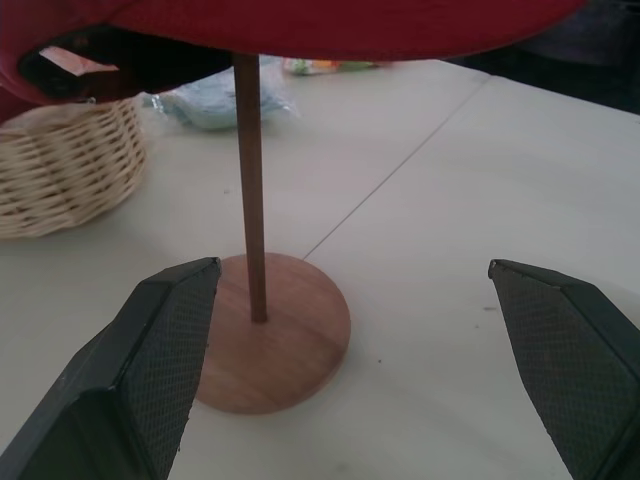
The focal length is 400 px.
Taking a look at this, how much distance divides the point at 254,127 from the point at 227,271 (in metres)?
0.161

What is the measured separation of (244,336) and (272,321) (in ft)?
0.077

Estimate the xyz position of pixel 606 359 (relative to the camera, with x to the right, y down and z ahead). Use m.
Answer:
(0.045, 0.019, 0.062)

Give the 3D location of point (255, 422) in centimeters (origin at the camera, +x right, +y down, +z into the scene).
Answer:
(-4.1, 11.5, 25.0)

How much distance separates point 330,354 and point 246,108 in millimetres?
175

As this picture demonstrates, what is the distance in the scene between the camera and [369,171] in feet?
1.516

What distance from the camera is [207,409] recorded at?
10.05 inches

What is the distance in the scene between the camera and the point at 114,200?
37.9 centimetres

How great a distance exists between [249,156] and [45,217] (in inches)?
9.71

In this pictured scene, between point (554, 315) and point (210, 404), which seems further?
point (210, 404)

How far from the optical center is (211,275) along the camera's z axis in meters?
0.094

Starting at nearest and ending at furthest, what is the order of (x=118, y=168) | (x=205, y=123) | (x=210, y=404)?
(x=210, y=404), (x=118, y=168), (x=205, y=123)

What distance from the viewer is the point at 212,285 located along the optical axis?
95 millimetres

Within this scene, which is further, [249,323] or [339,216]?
[339,216]

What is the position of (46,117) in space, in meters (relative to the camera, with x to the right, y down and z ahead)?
(-0.220, -0.101, 0.315)

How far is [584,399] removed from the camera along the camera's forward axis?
0.066m

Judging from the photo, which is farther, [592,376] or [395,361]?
[395,361]

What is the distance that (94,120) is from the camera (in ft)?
1.123

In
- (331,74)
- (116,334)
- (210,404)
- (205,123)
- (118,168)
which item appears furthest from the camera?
(331,74)

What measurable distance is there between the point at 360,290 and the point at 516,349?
24.6 centimetres

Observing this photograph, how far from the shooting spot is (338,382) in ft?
0.900

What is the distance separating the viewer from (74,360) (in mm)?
62

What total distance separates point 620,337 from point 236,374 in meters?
0.238
